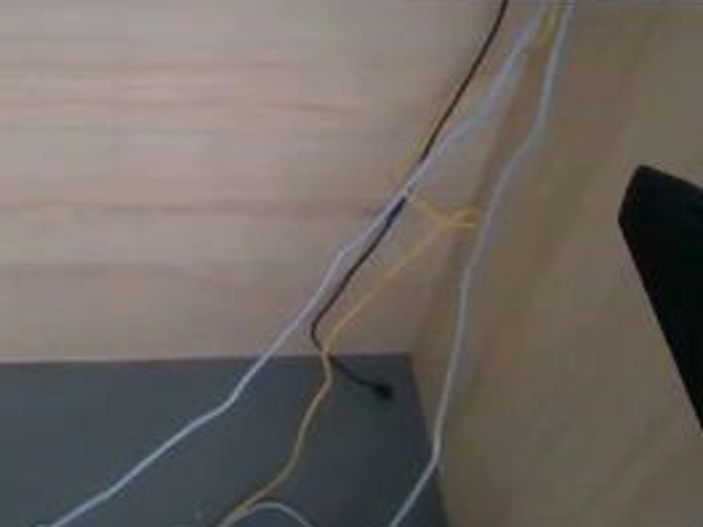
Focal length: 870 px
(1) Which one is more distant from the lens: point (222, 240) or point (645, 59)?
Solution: point (222, 240)
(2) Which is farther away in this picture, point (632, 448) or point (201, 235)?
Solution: point (201, 235)
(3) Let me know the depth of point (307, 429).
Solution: around 45.8 inches
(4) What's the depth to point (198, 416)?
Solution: around 45.1 inches
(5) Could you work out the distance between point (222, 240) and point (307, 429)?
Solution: around 11.6 inches
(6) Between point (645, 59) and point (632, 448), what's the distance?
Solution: around 12.3 inches
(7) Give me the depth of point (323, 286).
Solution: around 44.4 inches
